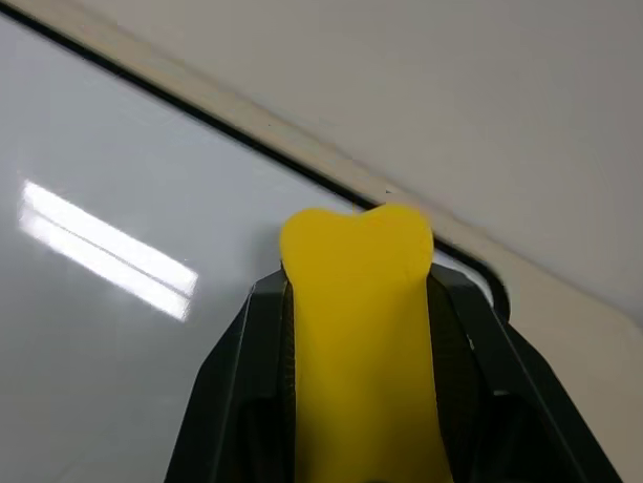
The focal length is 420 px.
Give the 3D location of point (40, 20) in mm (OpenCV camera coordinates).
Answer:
(-94, -74, 136)

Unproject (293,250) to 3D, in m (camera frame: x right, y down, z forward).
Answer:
(-0.006, 0.002, 0.091)

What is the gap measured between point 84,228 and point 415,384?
3.77 inches

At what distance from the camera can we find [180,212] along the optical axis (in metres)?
0.12

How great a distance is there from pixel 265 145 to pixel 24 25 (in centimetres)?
8.6

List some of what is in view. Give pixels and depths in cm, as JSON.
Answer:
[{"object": "eraser", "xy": [361, 307], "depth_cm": 8.7}]

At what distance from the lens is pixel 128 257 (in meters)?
0.11

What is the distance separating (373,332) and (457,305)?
18mm

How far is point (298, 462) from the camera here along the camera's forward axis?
0.250 feet

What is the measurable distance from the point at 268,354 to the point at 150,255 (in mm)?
64

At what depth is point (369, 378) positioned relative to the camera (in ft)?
0.27

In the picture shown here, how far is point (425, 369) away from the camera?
8.2cm

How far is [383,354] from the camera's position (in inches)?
3.27

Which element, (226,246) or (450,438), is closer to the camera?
(450,438)

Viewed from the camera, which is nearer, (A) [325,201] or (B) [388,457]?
(B) [388,457]

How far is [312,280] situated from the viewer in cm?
8.8

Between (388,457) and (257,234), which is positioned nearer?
(388,457)

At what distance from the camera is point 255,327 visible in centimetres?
7.1
